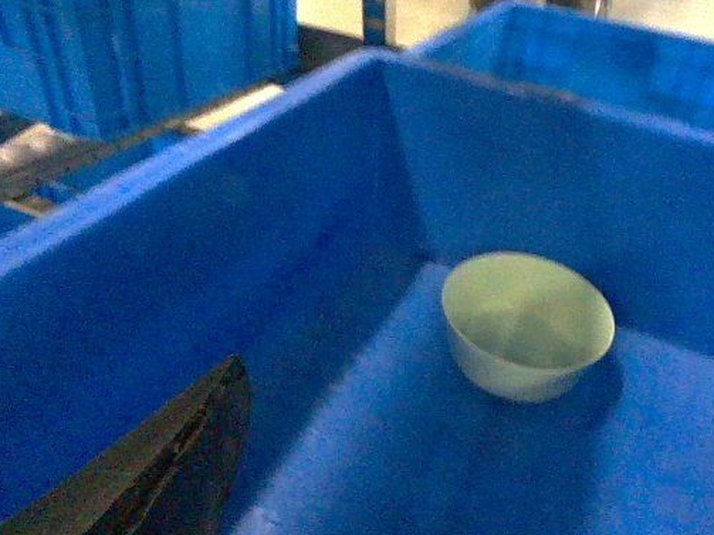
Is the bowl sitting left or right of the fingertips?
right
Compute the distance along the gripper's forward axis from the finger tips to the bowl. (in cm) Just the number.
28.1
